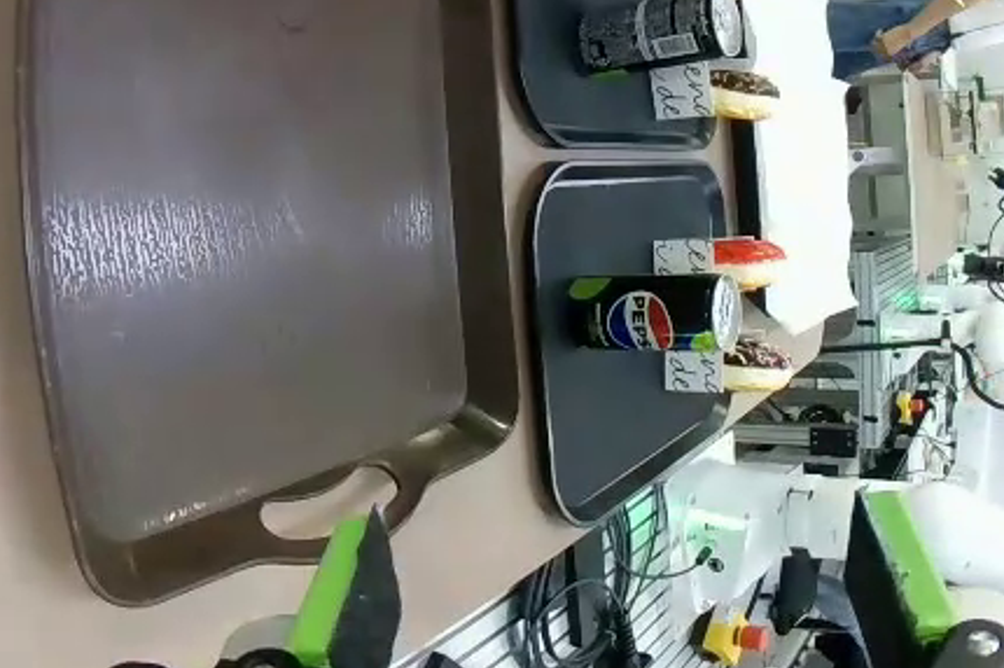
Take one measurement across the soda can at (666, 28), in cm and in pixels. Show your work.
Physical size ≈ 11.4 cm
Opposite edges: (581, 41), (740, 18)
Size in pixels = √((740 - 581)² + (41 - 18)²) = 161 px
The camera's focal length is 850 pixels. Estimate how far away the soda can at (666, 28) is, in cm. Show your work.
Depth = focal length · physical size / size in pixels = 850 · 11.4 / 161 = 60.2 cm
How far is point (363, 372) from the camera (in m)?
0.42
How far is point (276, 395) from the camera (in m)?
0.37
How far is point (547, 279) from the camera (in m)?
0.57
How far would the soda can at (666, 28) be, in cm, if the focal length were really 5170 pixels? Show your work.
Depth = focal length · physical size / size in pixels = 5170 · 11.4 / 161 = 366.1 cm
